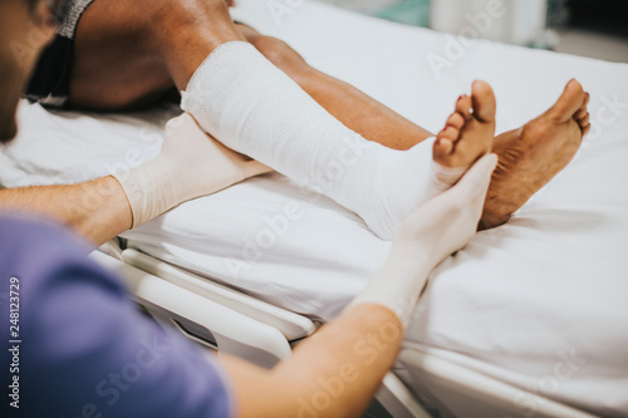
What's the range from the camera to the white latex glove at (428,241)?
0.636 m.

